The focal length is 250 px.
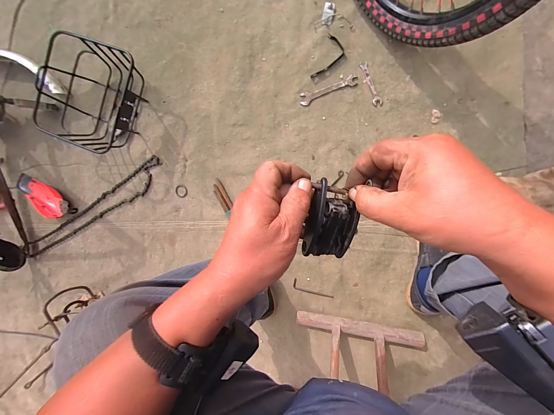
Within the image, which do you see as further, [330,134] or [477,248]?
[330,134]

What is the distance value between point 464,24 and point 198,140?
0.624 m

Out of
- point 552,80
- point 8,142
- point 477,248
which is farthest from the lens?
point 8,142

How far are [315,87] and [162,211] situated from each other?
21.82 inches

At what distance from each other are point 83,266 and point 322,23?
3.258ft

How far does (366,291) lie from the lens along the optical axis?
66.8 centimetres

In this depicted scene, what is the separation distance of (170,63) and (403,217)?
0.751m

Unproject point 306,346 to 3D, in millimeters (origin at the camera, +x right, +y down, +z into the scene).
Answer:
(82, 390, 701)

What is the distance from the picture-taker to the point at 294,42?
644 mm

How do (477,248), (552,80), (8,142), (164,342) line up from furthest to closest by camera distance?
(8,142) > (552,80) > (164,342) > (477,248)

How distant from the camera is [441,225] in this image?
16.7cm

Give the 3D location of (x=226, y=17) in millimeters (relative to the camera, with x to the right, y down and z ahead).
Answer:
(-134, -502, 659)

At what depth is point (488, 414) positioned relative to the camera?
0.845 ft

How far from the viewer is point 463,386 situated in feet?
0.970

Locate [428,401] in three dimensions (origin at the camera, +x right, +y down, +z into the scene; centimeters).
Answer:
(19.4, 24.8, 32.0)

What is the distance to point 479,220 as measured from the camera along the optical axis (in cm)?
15.6

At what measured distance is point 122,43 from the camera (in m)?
0.681

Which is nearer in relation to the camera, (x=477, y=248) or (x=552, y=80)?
(x=477, y=248)

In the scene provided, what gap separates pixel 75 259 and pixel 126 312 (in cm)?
67.8

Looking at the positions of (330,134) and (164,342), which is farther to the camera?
(330,134)

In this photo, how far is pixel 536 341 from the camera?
15.4 cm

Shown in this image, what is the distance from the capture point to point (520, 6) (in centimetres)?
37.8

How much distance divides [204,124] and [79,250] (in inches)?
22.14
